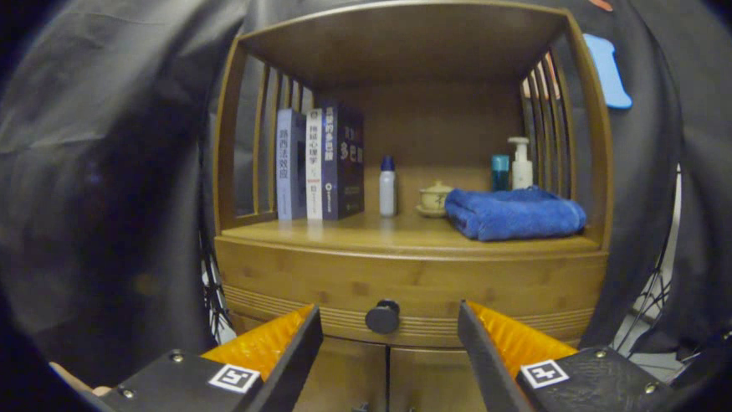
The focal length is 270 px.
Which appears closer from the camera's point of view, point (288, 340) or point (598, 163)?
point (288, 340)

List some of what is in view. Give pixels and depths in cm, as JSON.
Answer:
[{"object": "closed drawer", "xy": [411, 290], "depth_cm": 29.2}, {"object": "knob", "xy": [382, 316], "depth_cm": 27.3}]

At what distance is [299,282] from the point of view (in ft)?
1.08

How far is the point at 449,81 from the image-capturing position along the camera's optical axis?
1.909 ft

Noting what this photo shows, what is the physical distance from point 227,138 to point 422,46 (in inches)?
15.18

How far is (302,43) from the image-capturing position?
40.8cm

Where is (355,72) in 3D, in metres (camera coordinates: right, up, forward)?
(-0.030, 0.347, 0.555)

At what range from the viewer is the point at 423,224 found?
0.45 metres

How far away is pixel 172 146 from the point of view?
54.7cm

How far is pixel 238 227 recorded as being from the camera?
1.364 feet

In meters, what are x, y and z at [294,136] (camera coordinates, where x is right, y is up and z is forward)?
(-0.145, 0.157, 0.518)

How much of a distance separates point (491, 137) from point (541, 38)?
31.0 cm

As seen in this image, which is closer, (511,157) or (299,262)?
(299,262)

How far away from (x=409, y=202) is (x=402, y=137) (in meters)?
0.18

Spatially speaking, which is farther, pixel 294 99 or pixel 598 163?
pixel 294 99

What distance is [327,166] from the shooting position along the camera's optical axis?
52.1 centimetres

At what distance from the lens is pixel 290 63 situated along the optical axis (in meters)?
0.49

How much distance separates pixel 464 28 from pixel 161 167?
0.72m
